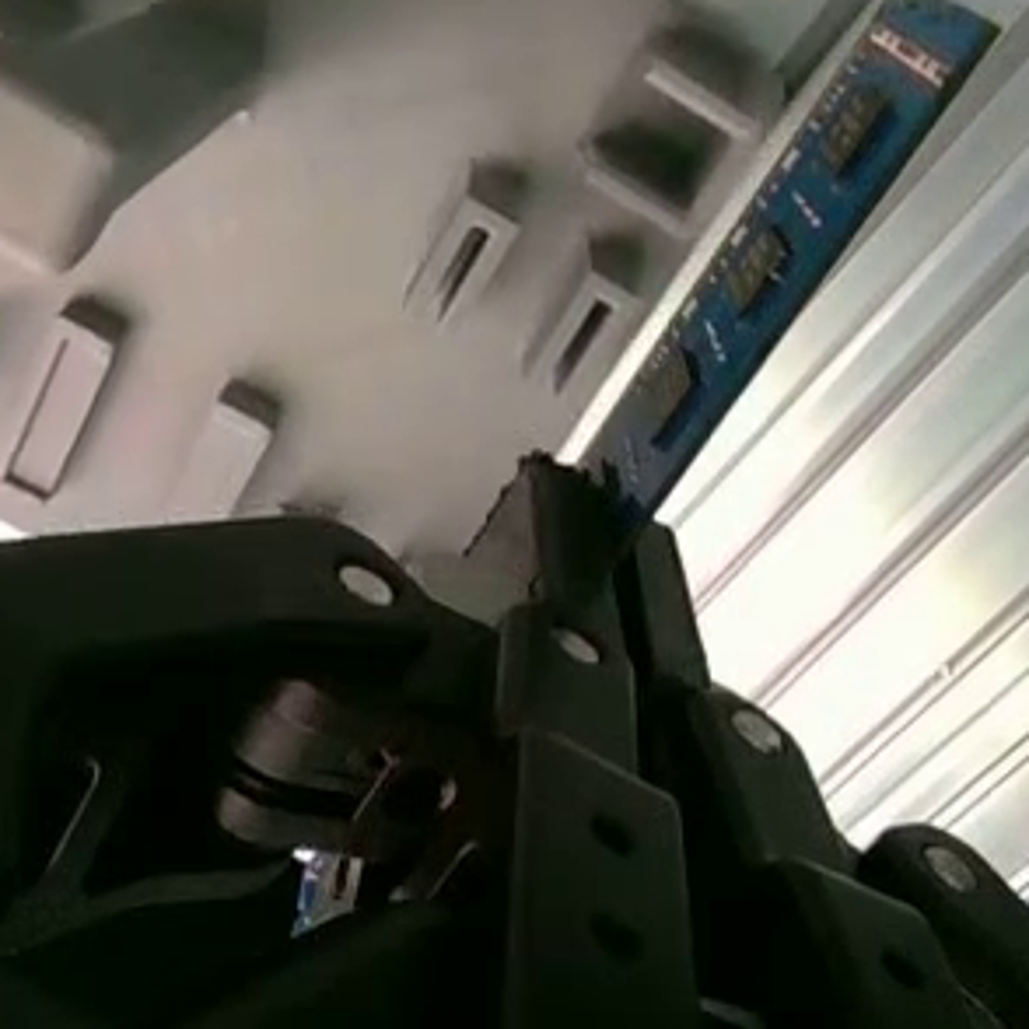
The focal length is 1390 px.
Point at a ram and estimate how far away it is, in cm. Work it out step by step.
Location: (785, 229)
Opposite edges: (617, 471), (950, 0)
Span in the image = √((950 − 617)² + (471 − 0)²) = 577 px
Actual span ≈ 5.9 cm
Distance from the camera = focal length × actual span / span in the image = 1390 × 5.9 / 577 = 14.2 cm
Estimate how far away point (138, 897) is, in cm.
10.3
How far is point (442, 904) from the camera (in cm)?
9.4
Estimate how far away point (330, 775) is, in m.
0.11
